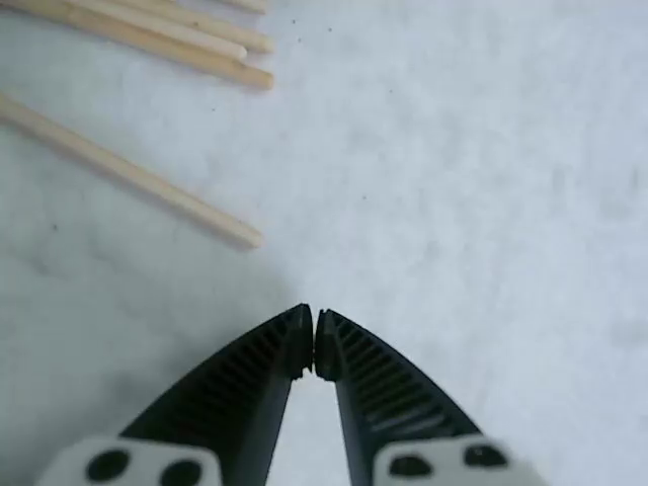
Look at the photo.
How far is the spot at [596, 336] from me, looking through this camera? In mm, please. Return JSON.

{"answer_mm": 187}

From where this photo was taken, how far away is the spot at [623, 421]? In mm, please. Return JSON.

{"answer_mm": 187}

does the spot at [467, 268] exceed 80 mm in distance from the camera
Return JSON.

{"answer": true}

How far from the spot at [195, 315] is the spot at [232, 410]? In mm, please. Return JSON.

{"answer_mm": 62}

Guess how far the spot at [422, 423] is from the lens. In mm, please. Return JSON.

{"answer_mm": 88}

Camera-to-spot at [195, 315] range? In mm, please. Return JSON.

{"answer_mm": 147}

Could you estimate how far the spot at [381, 420] is from the camera? In mm, please. Return JSON.

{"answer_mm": 88}

